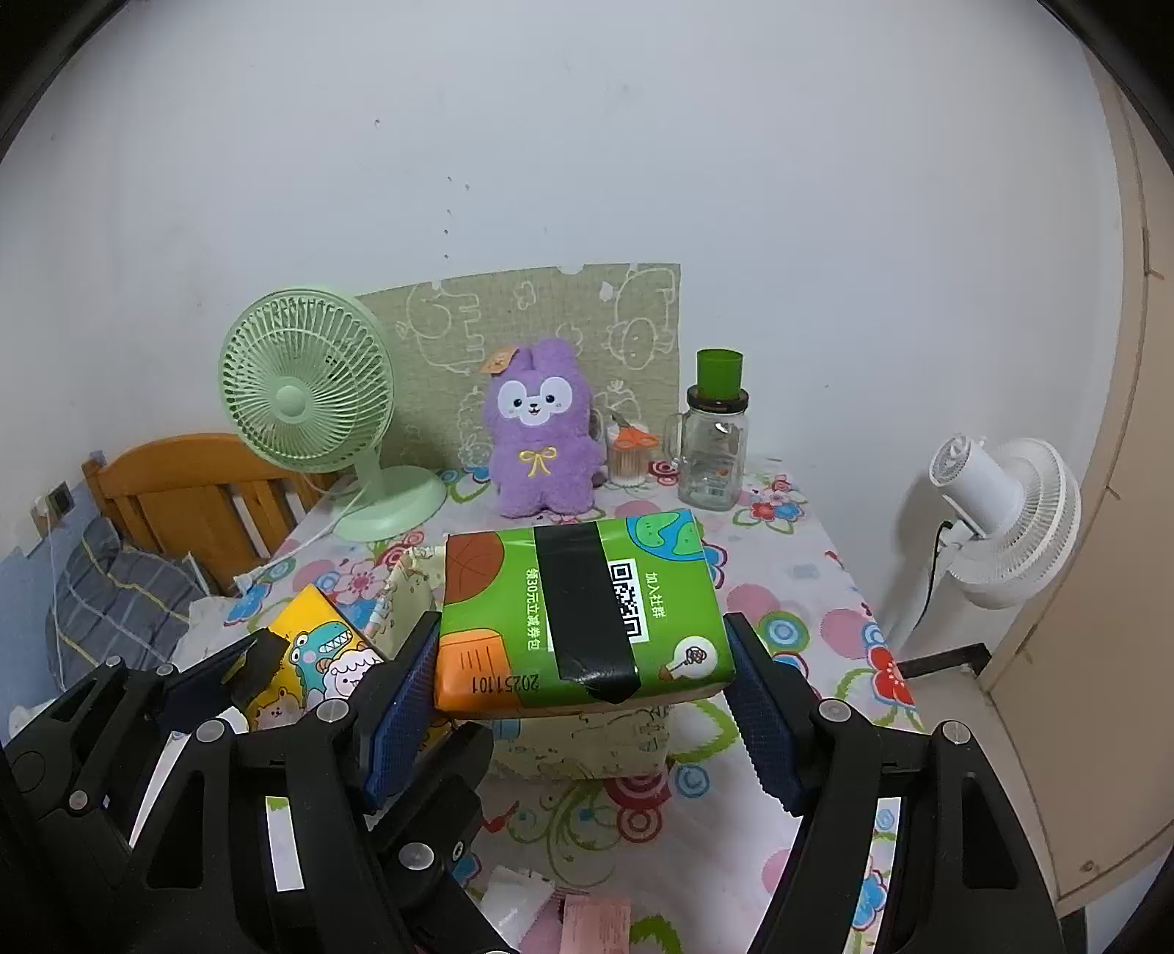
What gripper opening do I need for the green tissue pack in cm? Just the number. 6.8
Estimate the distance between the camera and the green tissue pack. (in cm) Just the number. 10.7
